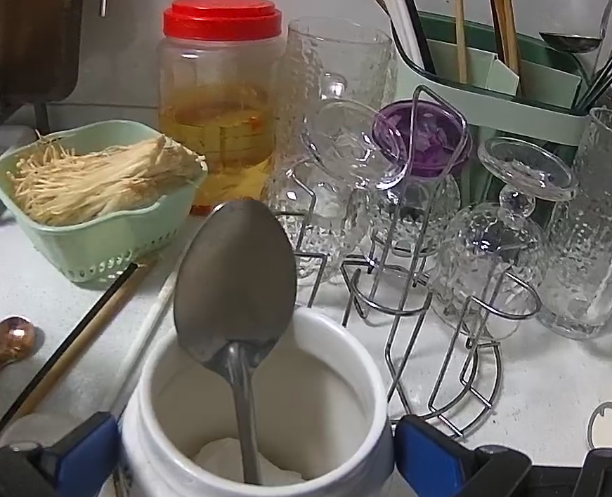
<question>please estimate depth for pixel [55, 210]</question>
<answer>About 32.6 centimeters from the camera.</answer>
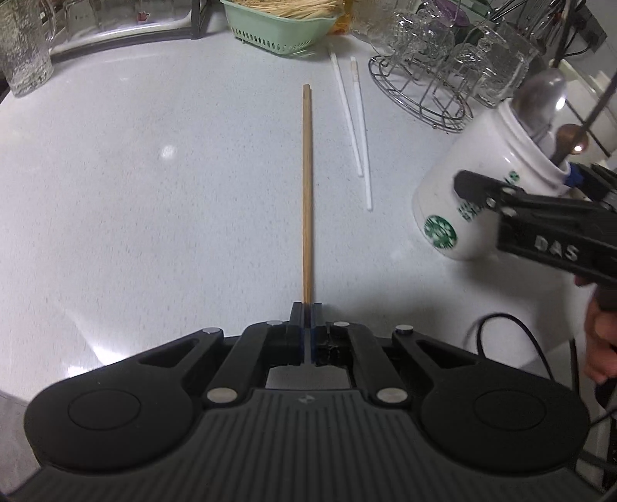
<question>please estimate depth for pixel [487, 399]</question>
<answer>About 5.3 centimeters from the camera.</answer>
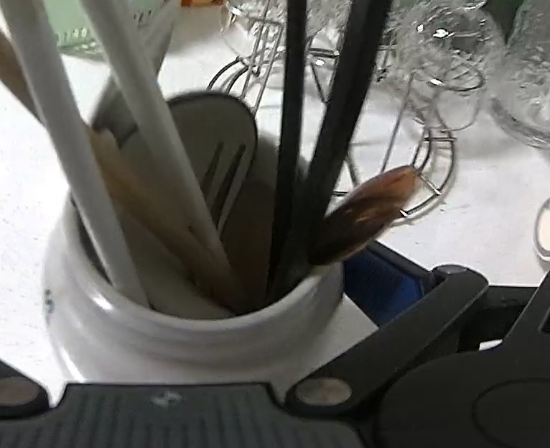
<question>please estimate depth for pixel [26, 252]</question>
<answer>About 25.0 centimeters from the camera.</answer>
